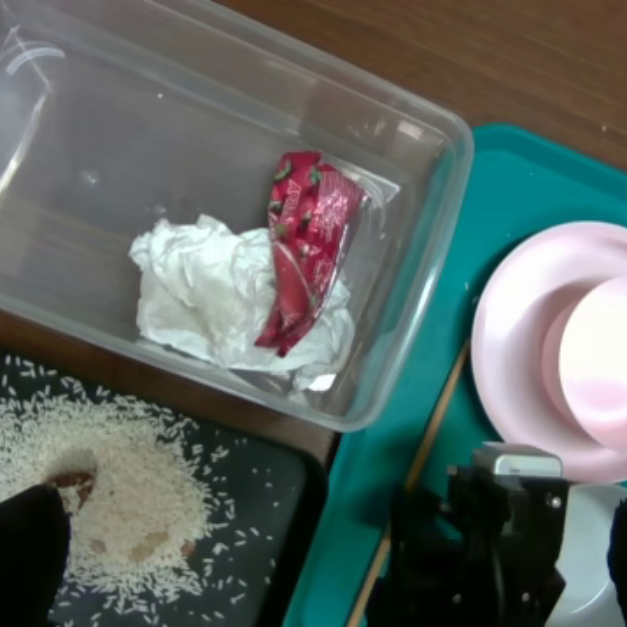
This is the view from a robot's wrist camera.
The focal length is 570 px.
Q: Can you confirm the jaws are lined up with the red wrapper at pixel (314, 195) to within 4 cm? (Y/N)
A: Y
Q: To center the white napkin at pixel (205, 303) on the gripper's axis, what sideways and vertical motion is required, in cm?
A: Left by 8.0 cm / down by 7.0 cm
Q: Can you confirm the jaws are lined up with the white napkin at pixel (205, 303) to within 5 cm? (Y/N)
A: N
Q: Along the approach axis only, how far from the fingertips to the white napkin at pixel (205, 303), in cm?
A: Approx. 23.7 cm
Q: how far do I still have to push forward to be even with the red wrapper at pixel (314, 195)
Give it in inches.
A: Approx. 11.3 in
